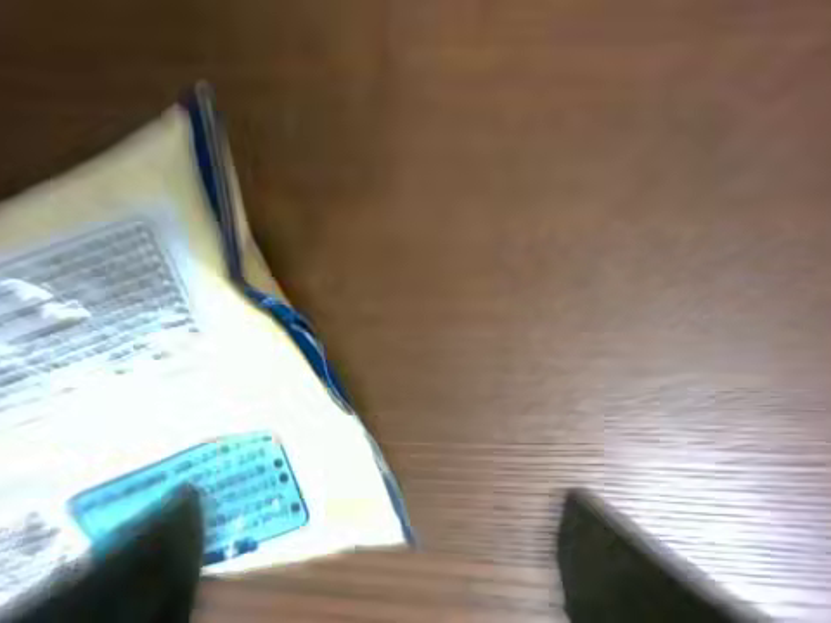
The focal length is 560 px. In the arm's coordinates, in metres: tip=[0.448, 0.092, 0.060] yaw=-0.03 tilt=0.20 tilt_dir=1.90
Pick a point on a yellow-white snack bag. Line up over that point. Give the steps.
Yellow-white snack bag: pixel (118, 277)
Where the gripper would land: (394, 380)
Offset right in the picture ≈ -0.068 m
Offset up in the picture ≈ 0.031 m
Picture right, in the arm's axes = (cos(yaw), sin(yaw)) = (cos(-0.03), sin(-0.03)) = (1.000, -0.030)
Picture up, in the arm's axes = (-sin(yaw), cos(yaw)) = (0.030, 1.000)
Move = offset right · picture right + offset up · picture up = -0.068 · (1.000, -0.030) + 0.031 · (0.030, 1.000) = (-0.067, 0.033) m
Goal = tip + move = (0.448, 0.092) + (-0.067, 0.033) = (0.381, 0.125) m
Length of the move = √((-0.067)² + 0.033²) = 0.075 m
Lined up already (within 0.02 m)? 0.075 ≥ 0.02, so no
